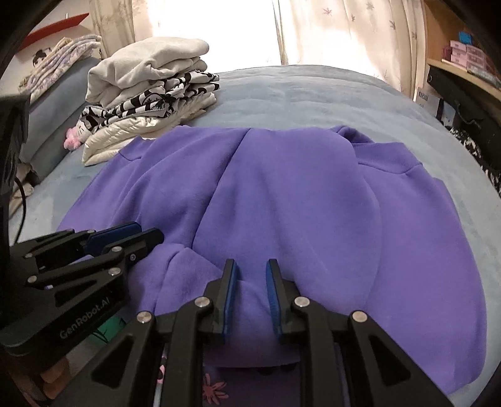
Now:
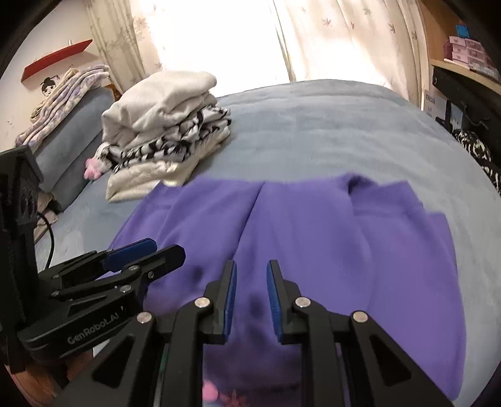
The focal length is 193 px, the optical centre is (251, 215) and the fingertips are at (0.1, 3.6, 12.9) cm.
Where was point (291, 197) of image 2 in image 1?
[281, 144]
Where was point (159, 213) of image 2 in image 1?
[130, 164]
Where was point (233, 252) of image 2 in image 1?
[210, 195]
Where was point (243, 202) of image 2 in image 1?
[224, 144]
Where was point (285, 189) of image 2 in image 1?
[274, 135]
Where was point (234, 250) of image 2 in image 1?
[211, 193]
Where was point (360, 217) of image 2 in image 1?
[362, 166]
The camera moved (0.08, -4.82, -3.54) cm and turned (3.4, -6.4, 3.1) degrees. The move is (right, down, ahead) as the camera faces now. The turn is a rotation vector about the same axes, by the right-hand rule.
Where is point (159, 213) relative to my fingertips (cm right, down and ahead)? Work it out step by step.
Match in image 1: (130, 164)
Lens distortion: too large to triangulate
Estimated depth ≈ 30.3 cm
Right of the camera ≈ -15.8 cm
Down from the camera ≈ -0.4 cm
From the fingertips = (right, down, depth) − fingertips = (-15.8, -0.4, 30.3) − (0.1, 3.6, 12.9) = (-15.9, -4.0, 17.4) cm
Is that point where the fingertips would close? no
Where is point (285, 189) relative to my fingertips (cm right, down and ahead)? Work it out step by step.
Match in image 1: (274, 135)
Lens distortion: too large to triangulate
Estimated depth ≈ 23.5 cm
Right of the camera = (x − centre x) × depth / focal length = (285 − 251) × 23.5 / 193 = 4.1 cm
Down from the camera = (y − centre y) × depth / focal length = (189 − 215) × 23.5 / 193 = -3.2 cm
From the fingertips = (right, down, depth) − fingertips = (4.1, -3.2, 23.5) − (0.1, 3.6, 12.9) = (4.0, -6.8, 10.6) cm
Is that point where the fingertips would close? no
